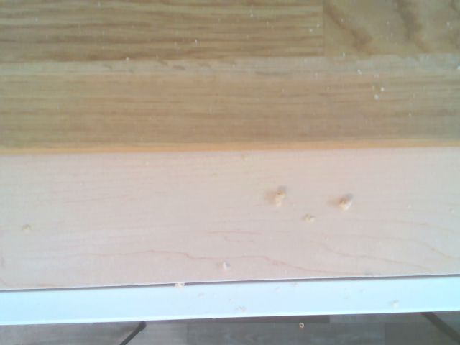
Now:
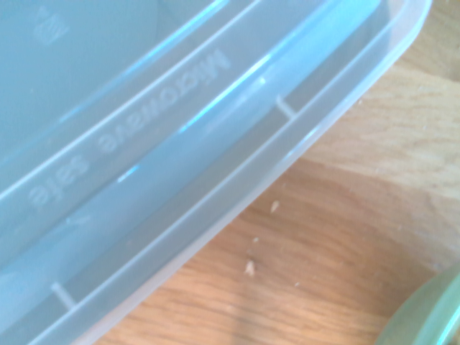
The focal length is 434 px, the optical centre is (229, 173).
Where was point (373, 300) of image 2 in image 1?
out of view
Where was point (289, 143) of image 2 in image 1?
out of view
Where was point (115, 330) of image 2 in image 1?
out of view
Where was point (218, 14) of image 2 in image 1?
out of view
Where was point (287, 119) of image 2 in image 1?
out of view
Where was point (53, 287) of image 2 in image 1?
out of view
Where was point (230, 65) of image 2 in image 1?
out of view
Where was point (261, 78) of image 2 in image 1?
out of view
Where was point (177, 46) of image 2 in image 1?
out of view
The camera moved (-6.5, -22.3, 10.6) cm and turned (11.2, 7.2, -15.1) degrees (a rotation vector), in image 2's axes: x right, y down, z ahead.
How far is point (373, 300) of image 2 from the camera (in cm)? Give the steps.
Match in image 1: out of view, so can't triangulate
Depth ≈ 15.9 cm
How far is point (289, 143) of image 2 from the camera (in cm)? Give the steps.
Match in image 1: out of view, so can't triangulate
Depth ≈ 11.1 cm
